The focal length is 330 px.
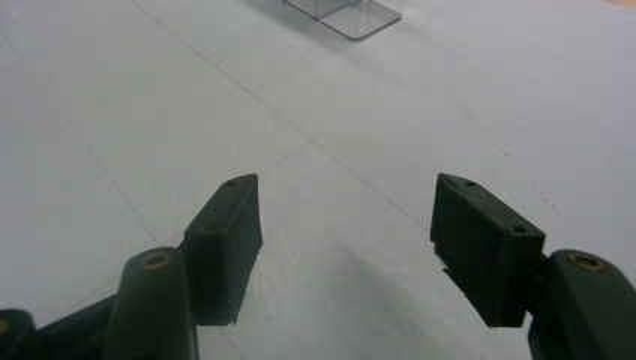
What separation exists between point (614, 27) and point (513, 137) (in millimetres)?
170

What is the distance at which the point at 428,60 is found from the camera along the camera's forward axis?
23.0cm

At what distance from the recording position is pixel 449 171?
17.2 centimetres

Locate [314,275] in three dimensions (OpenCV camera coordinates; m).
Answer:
(-0.001, 0.041, 0.140)

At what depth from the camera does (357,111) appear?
0.652 feet

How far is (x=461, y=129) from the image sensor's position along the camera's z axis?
190mm

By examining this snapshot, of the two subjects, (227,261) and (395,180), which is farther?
(395,180)

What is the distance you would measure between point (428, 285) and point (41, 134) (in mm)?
222

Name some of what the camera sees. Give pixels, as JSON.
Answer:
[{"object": "clear box", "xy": [353, 15]}]

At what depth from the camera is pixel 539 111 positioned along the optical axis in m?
0.200

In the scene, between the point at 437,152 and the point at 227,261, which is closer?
the point at 227,261

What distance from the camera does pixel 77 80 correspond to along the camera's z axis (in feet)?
0.699

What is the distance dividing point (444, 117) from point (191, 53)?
0.179m

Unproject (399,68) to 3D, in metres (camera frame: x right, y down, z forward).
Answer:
(0.057, -0.077, 0.224)

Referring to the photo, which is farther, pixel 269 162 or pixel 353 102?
pixel 353 102

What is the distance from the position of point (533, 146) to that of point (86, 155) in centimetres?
24.9

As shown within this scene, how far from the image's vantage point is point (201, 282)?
0.229ft

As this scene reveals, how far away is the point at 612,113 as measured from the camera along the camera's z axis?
0.656 feet
